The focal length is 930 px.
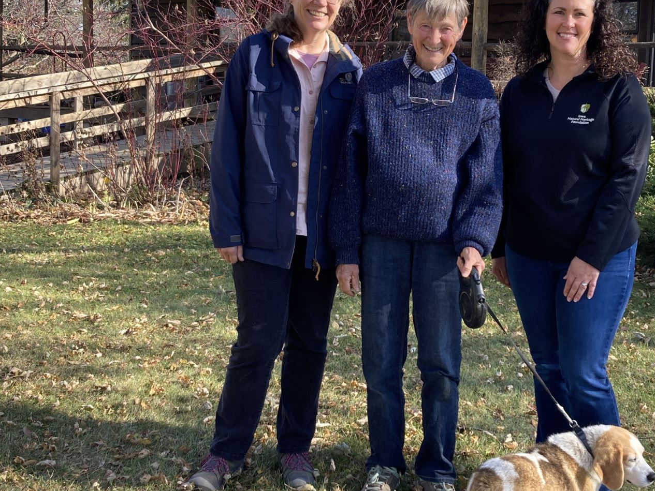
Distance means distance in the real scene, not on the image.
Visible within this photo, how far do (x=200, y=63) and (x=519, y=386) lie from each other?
7384 mm

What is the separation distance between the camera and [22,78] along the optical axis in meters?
12.1

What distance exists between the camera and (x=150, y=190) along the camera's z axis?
10663 mm

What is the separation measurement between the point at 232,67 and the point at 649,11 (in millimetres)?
10499

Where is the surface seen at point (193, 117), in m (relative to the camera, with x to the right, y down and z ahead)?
(-1.83, -1.76, 12.76)

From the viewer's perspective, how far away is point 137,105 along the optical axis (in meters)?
11.9

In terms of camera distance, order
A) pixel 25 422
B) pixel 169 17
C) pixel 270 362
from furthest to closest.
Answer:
pixel 169 17 > pixel 25 422 > pixel 270 362

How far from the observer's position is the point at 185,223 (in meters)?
9.92

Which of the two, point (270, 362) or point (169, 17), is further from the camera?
point (169, 17)

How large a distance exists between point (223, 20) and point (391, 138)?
25.4 ft

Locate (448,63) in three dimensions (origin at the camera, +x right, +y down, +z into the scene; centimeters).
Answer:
(42, -64, 321)

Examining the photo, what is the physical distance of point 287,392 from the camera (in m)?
3.83

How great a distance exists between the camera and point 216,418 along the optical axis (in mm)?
3875

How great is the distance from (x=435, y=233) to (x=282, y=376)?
38.9 inches

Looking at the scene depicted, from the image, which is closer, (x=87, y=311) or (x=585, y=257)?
(x=585, y=257)

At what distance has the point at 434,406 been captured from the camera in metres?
3.45

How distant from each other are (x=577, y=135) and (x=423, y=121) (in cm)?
52

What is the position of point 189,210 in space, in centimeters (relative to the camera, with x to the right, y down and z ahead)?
(-153, -39, 1034)

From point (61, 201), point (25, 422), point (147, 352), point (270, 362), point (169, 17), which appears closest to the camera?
point (270, 362)

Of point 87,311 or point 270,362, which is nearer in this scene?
point 270,362

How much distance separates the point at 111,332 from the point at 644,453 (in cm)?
342

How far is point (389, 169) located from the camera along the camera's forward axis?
319cm

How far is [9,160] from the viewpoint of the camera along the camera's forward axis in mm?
14139
